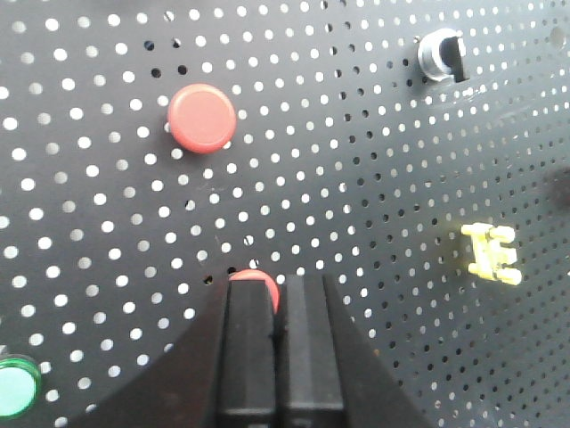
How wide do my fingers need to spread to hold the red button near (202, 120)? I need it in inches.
roughly 1.6 in
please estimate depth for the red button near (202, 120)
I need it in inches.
roughly 9.9 in
